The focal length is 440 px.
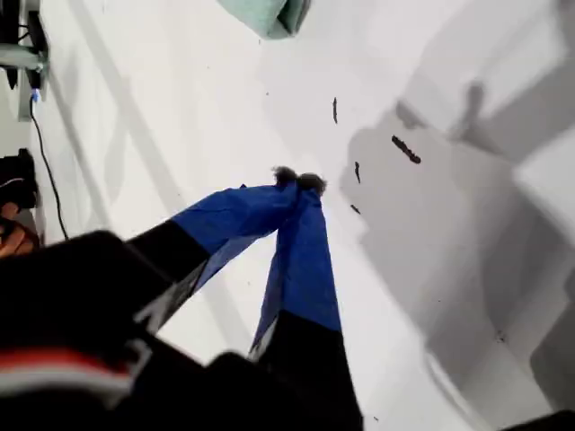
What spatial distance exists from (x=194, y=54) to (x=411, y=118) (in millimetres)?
171

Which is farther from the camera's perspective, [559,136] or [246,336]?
[246,336]

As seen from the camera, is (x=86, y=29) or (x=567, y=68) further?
(x=86, y=29)

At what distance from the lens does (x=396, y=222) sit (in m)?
0.192

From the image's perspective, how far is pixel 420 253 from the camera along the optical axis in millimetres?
185

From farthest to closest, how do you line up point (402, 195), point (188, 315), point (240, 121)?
point (188, 315)
point (240, 121)
point (402, 195)

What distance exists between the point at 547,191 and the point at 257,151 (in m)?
0.156

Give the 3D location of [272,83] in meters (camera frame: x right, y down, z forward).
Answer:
(-0.006, -0.072, 0.239)

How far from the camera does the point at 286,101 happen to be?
23.4 centimetres

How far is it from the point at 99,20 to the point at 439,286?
372 mm

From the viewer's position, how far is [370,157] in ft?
0.646

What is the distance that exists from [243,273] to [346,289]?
0.289ft

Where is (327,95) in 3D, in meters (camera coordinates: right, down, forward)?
(0.021, -0.058, 0.211)

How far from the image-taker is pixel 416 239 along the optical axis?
18.6cm

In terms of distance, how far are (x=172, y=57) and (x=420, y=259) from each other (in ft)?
0.744

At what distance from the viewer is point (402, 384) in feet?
0.671

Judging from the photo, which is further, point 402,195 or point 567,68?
point 402,195

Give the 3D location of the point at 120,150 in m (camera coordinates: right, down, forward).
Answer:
(-0.147, -0.059, 0.398)

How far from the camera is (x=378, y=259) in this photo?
0.203 metres

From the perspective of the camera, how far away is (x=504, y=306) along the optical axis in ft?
0.526

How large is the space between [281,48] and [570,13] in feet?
0.439

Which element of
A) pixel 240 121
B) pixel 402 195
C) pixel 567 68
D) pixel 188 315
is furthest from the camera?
pixel 188 315

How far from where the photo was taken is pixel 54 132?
55.9 cm
